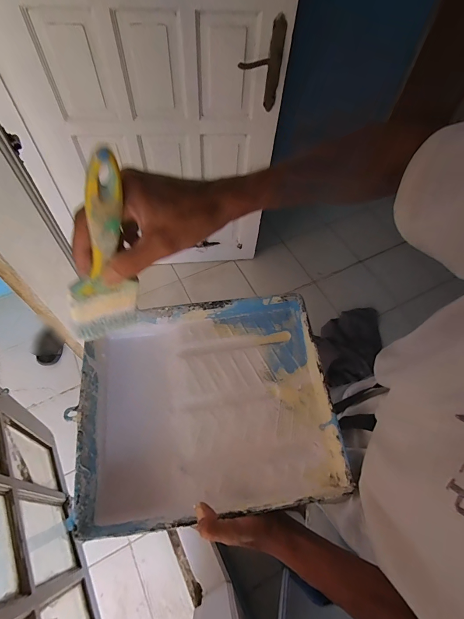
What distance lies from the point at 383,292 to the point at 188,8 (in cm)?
154.2

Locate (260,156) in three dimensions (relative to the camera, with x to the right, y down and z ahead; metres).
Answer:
(0.121, -0.647, 1.367)

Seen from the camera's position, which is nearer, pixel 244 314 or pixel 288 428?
pixel 288 428

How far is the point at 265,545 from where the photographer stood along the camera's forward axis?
1.242 ft

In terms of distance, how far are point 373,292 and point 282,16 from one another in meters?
1.331

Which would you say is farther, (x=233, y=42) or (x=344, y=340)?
(x=344, y=340)

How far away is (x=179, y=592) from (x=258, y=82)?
176.5cm

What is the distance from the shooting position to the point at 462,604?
0.232 m

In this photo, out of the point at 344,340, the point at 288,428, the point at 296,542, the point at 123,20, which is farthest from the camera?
the point at 344,340

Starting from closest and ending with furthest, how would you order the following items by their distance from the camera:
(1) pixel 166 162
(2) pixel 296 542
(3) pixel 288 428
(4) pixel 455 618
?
(4) pixel 455 618 → (2) pixel 296 542 → (3) pixel 288 428 → (1) pixel 166 162

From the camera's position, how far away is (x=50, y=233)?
470 millimetres

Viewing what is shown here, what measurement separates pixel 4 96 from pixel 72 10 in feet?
1.194

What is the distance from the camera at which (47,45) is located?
930 millimetres

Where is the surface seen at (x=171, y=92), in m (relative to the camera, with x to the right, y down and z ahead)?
(-0.202, -0.725, 1.078)

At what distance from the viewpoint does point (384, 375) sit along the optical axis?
373mm

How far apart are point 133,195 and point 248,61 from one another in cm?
105.5

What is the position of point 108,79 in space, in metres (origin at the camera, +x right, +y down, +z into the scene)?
(-0.394, -0.736, 1.034)

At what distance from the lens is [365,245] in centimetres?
181.8

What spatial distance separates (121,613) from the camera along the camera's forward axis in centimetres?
107.5

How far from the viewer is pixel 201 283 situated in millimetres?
1737

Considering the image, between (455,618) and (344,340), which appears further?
(344,340)

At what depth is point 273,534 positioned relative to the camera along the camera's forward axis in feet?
1.257

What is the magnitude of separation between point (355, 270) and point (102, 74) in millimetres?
1552
